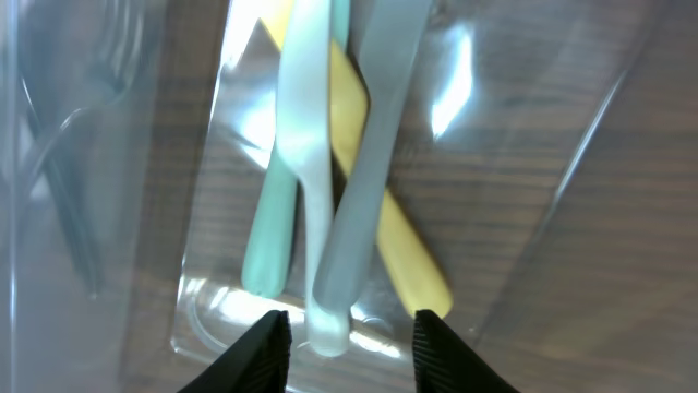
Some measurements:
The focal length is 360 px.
Seen from the camera, pixel 244,316 lies further off than pixel 280,28 by about six centimetres.
Seen from the camera, pixel 560,19 lies further off than pixel 434,341 by about six centimetres.
The camera sees pixel 588,62 at a depth of fourteen centimetres.
Going straight from pixel 362,239 to pixel 280,28 covers nine centimetres.
The estimated depth of pixel 538,206 from the camera is sixteen centimetres.
As the crow flies, pixel 560,19 to pixel 244,316 is twenty centimetres.
